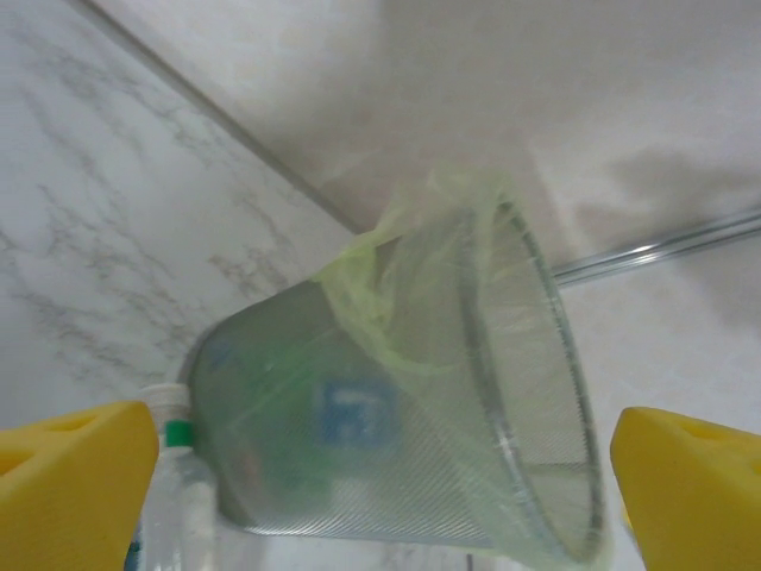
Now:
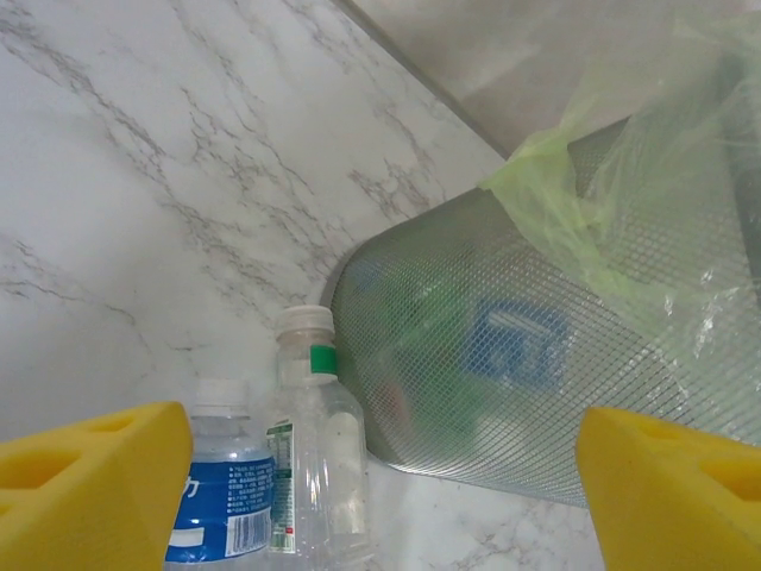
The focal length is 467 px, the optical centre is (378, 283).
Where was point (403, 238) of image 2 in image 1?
[254, 319]
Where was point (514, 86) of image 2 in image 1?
[362, 178]
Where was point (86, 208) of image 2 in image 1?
out of view
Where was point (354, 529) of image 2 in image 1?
out of view
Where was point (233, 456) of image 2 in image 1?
hidden
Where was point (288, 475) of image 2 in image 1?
[138, 548]
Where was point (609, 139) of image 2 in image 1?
[393, 252]
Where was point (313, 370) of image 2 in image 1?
[168, 444]
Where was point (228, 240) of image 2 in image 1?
[85, 326]
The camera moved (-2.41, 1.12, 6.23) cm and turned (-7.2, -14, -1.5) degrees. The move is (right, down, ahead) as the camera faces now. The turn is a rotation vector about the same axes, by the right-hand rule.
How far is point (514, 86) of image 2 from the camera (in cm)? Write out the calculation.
In image 1: (362, 178)
Lens distortion: small
Without the rotation = (362, 178) rotated by (7.2, 14, 1.5) degrees = (483, 112)
Shift in x = 483 - 514 = -31 px
Pixels from centre = 483 - 378 = 105 px
Depth = (focal length * move right - pixels from centre * move ahead) / shift = (467 * (-2.41) - 105 * 6.23) / (-31) = (-1125.47 - 654.15) / (-31) = -1779.62 / (-31) = 57.4 cm
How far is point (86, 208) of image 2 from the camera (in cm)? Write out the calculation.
In image 1: out of view, so can't triangulate
Depth: about 26.7 cm
